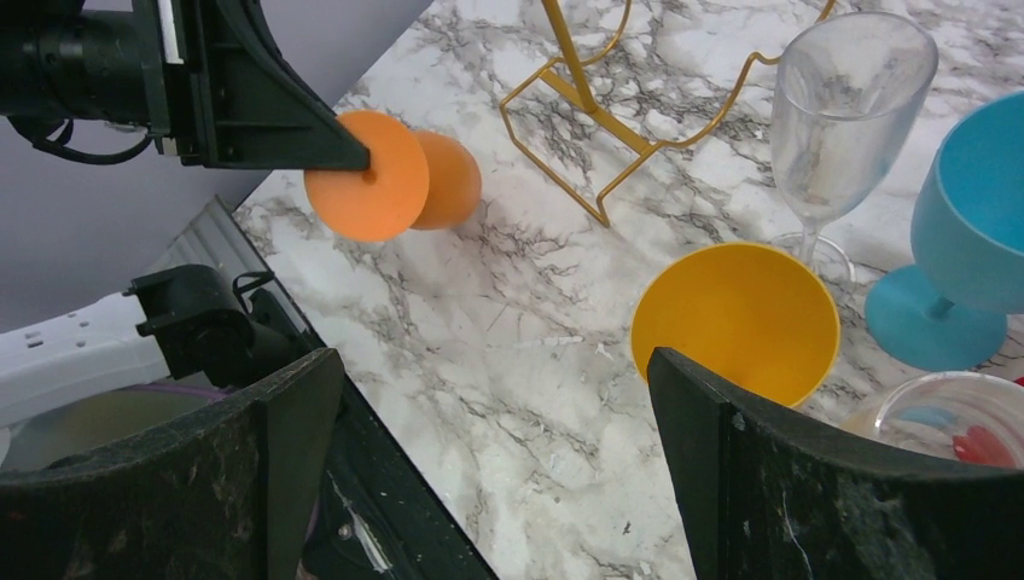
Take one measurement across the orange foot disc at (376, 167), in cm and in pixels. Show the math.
Physical span ~ 7.4 cm
Edges: (338, 233), (403, 124)
Apparent span = sqrt((403 - 338)**2 + (233 - 124)**2) = 127 px
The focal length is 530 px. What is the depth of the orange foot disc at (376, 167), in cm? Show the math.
Distance = focal length * physical span / apparent span = 530 * 7.4 / 127 = 30.9 cm
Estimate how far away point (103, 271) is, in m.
0.65
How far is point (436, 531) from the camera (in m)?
0.41
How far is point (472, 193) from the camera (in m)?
0.42
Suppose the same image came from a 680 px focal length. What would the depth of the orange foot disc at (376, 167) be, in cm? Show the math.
Distance = focal length * physical span / apparent span = 680 * 7.4 / 127 = 39.6 cm
